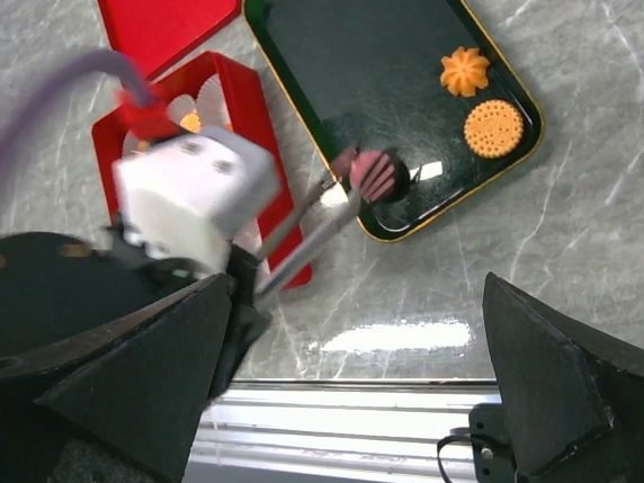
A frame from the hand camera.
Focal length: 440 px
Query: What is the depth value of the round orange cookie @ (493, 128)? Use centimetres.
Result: 36.9 cm
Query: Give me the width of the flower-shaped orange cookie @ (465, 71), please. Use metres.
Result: 0.038 m
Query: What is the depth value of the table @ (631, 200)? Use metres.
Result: 0.343 m
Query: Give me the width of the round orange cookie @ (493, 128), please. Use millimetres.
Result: 48 mm
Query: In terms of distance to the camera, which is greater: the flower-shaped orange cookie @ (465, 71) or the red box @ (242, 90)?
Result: The red box
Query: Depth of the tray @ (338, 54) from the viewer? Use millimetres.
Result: 440 mm
